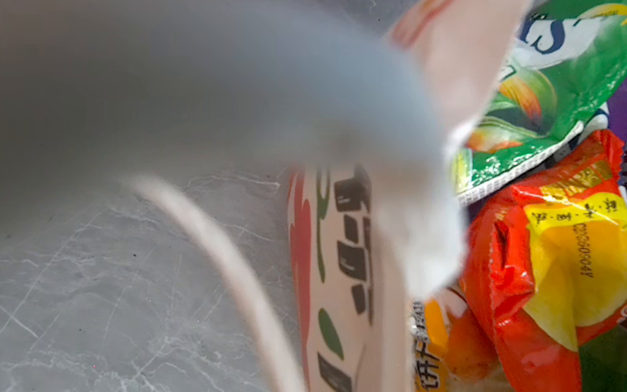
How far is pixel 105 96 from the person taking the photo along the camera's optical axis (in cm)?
30.9

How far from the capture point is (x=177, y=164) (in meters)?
0.311

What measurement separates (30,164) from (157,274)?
0.099 metres

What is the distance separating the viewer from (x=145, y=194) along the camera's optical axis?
1.011 ft

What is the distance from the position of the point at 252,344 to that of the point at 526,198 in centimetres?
21.2

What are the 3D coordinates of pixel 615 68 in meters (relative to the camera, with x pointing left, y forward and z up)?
(-0.103, 0.141, 0.041)

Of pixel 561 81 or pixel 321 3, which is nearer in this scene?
pixel 561 81

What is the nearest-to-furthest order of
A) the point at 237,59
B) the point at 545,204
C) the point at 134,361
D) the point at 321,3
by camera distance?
the point at 545,204 → the point at 134,361 → the point at 237,59 → the point at 321,3

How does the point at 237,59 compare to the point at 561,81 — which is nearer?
the point at 561,81

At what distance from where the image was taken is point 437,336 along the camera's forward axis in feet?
0.487

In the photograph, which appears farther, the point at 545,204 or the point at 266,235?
the point at 266,235

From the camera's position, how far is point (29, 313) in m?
0.294

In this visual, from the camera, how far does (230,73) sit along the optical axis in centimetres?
31.1

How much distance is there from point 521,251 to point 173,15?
282 mm

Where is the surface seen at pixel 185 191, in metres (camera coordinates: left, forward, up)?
(0.084, 0.311, 0.002)

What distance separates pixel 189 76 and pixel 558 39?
0.230 meters

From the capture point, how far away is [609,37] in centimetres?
14.6

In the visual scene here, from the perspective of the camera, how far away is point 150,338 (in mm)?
296

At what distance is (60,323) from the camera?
0.294m

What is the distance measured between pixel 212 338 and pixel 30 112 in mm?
175

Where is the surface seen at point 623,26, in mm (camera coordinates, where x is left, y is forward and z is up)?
(-109, 144, 55)

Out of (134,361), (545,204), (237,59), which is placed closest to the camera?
(545,204)

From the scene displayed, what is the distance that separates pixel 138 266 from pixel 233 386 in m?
0.095
